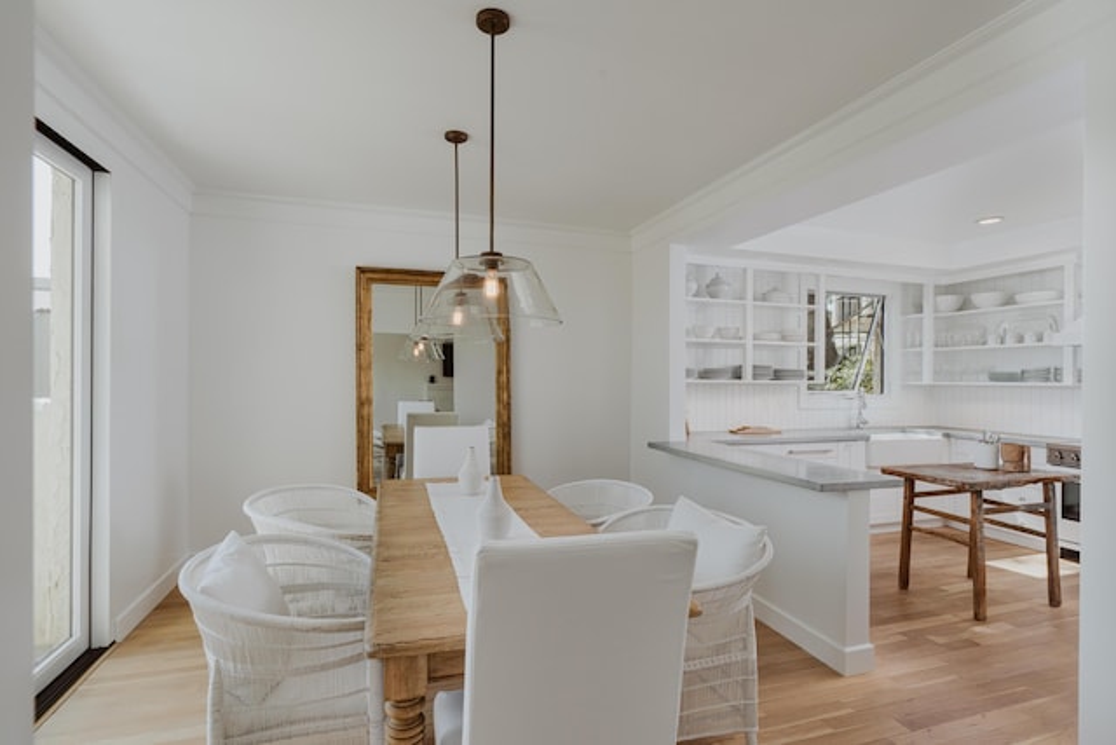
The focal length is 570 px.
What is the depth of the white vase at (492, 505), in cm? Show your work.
Edges: (494, 476), (494, 540)
True size ≈ 22.0 cm
Apparent size = 540 - 476 = 64 px
Depth = focal length * true size / apparent size = 570 * 22.0 / 64 = 195.9 cm
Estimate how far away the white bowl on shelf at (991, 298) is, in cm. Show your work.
Edges: (970, 301), (1007, 297)
True size ≈ 33.4 cm
Apparent size = sqrt((1007 - 970)^2 + (301 - 297)^2) = 37 px
Depth = focal length * true size / apparent size = 570 * 33.4 / 37 = 514.5 cm
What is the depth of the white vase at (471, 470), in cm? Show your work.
Edges: (467, 449), (482, 491)
True size ≈ 22.8 cm
Apparent size = sqrt((482 - 467)^2 + (491 - 449)^2) = 45 px
Depth = focal length * true size / apparent size = 570 * 22.8 / 45 = 288.8 cm
